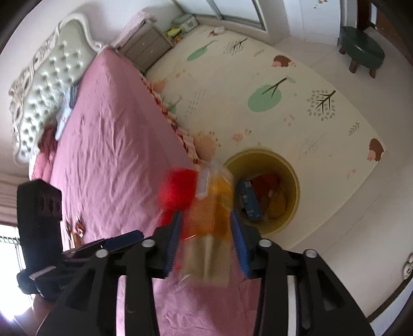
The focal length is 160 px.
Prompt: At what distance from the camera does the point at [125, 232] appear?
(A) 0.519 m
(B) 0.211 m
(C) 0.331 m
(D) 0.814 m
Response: C

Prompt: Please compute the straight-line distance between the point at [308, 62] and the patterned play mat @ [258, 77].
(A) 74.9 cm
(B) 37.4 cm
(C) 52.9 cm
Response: B

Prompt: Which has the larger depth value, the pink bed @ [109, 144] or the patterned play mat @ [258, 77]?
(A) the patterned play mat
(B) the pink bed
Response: A

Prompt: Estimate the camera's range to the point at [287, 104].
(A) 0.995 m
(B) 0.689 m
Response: B

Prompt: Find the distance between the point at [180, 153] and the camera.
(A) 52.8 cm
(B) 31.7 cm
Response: A

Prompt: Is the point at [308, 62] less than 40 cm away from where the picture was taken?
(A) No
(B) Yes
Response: A

